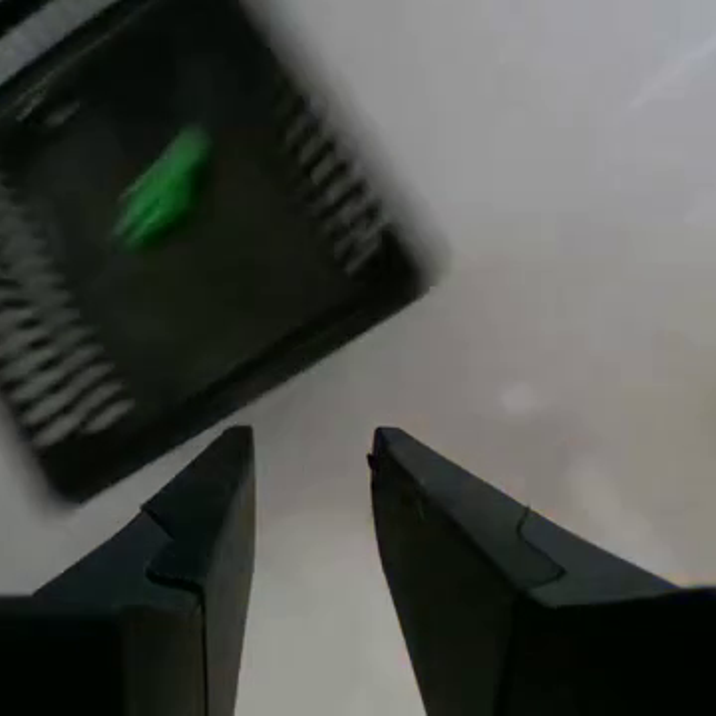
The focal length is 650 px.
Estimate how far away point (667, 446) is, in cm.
18.4
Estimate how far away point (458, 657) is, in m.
0.074
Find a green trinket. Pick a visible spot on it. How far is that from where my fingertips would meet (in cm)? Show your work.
Where the fingertips would meet: pixel (329, 462), depth ~ 10.9 cm
Green trinket: pixel (162, 189), depth ~ 20.2 cm
Ahead = object depth - fingertip depth = 20.2 - 10.9 = 9.3 cm
Right of the fingertips ~ -4.3 cm
Down from the fingertips ~ -6.9 cm
Distance = sqrt(ahead**2 + right**2 + down**2) = sqrt(9.3**2 + (-4.3)**2 + (-6.9)**2) = 12.4 cm
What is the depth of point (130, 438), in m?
0.167
